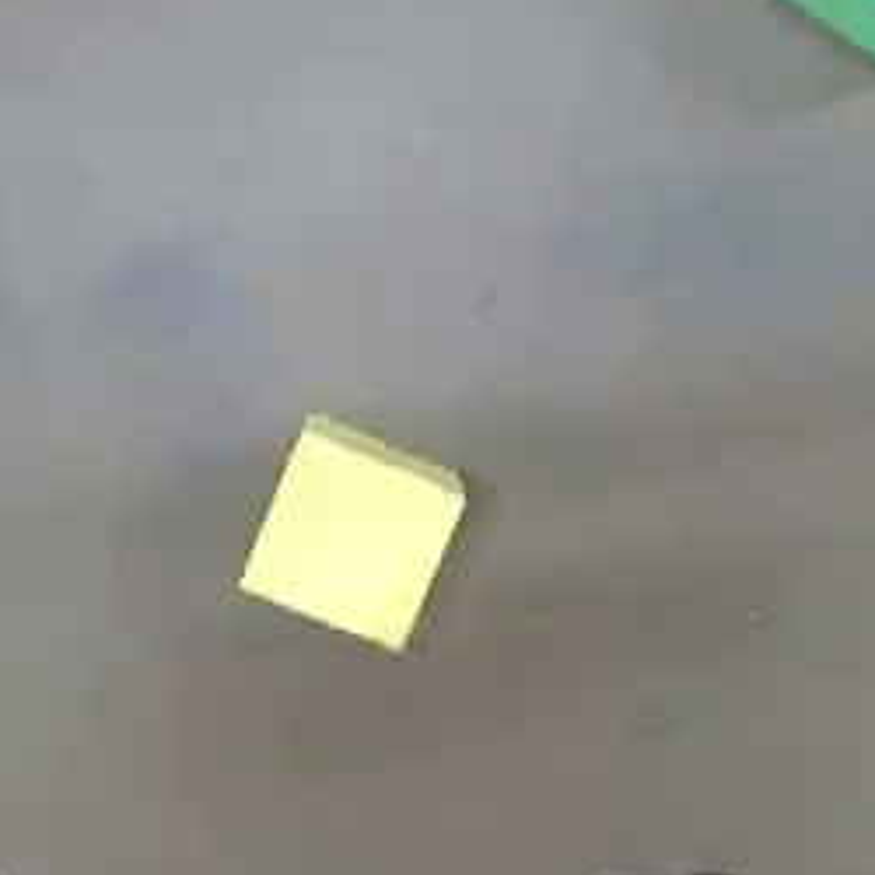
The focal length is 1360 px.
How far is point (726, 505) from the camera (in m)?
0.53
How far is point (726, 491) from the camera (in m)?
0.53
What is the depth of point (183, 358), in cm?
51.9
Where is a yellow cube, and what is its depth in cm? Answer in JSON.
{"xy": [358, 526], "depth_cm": 47.2}
